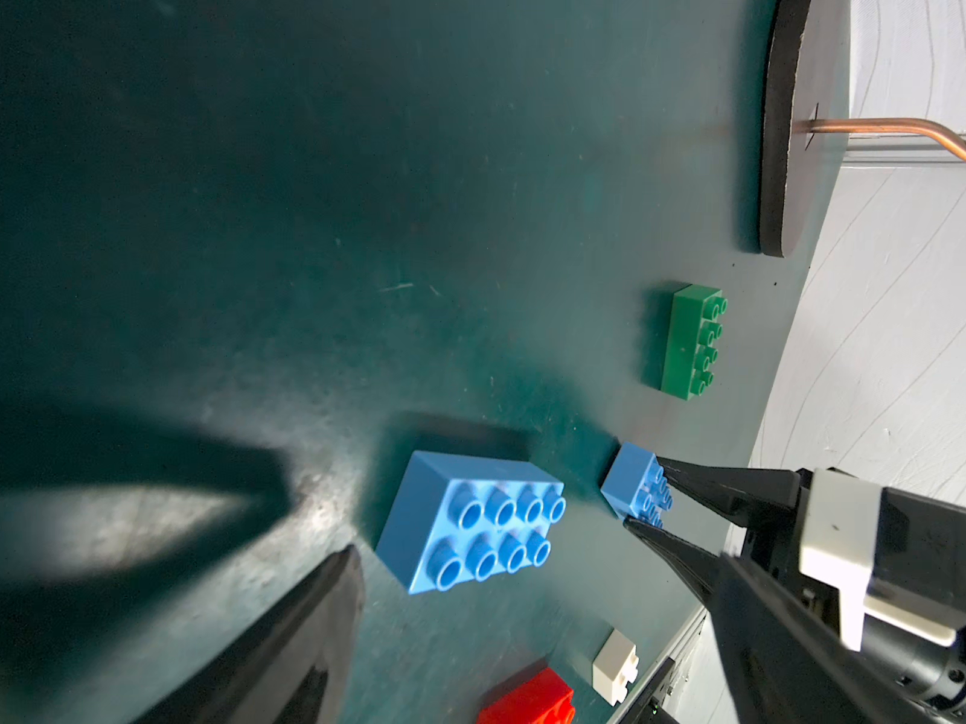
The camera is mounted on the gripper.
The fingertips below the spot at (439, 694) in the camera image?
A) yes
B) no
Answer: B
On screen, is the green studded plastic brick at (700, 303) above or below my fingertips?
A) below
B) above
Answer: B
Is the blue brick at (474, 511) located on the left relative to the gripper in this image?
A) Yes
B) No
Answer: A
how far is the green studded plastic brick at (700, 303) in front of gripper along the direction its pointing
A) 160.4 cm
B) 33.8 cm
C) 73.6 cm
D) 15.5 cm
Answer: D
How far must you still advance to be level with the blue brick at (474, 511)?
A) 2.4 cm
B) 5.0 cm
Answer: A
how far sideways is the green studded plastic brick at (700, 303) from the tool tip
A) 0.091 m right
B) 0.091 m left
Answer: A
